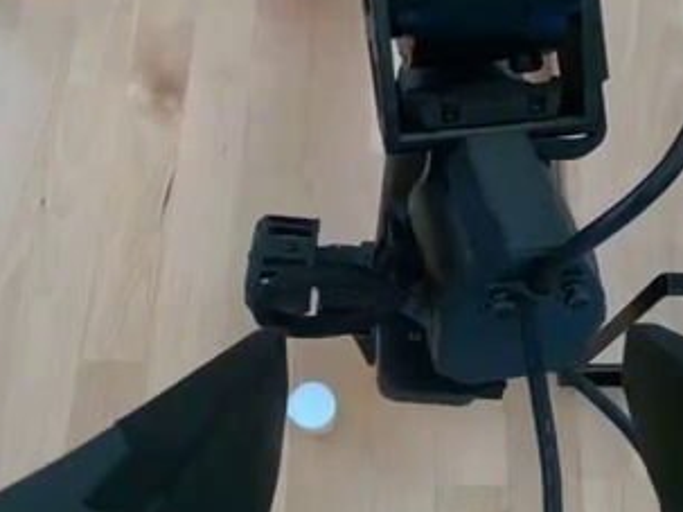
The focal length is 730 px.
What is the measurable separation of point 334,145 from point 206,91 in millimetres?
110

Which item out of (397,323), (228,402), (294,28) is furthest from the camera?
(294,28)

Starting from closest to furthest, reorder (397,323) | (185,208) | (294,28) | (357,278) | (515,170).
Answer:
(515,170), (397,323), (357,278), (185,208), (294,28)

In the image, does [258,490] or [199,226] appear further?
[199,226]

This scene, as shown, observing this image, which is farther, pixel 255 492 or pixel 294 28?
pixel 294 28

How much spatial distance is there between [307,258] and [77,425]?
21.7cm

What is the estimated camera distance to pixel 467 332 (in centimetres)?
24.5

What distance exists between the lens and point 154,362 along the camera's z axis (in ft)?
1.618

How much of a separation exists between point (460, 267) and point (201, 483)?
0.171 metres

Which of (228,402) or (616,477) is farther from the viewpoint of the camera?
(616,477)

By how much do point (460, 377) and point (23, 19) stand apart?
0.503m

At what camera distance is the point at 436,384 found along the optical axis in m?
0.314

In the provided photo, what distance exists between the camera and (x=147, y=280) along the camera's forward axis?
20.21 inches

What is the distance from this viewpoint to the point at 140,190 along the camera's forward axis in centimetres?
53.8

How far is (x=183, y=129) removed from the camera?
55.5cm

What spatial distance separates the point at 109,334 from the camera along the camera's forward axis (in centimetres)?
50.0

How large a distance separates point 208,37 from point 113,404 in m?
0.292

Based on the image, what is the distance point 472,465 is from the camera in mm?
465

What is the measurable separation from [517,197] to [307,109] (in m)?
0.352

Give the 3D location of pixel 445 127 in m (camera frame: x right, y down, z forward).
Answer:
(0.036, -0.044, 0.248)

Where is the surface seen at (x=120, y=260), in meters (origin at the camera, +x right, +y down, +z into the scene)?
(-0.153, 0.003, 0.519)

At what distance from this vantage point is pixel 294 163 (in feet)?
1.784

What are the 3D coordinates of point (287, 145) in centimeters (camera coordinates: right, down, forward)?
(-4.0, -8.3, 54.9)
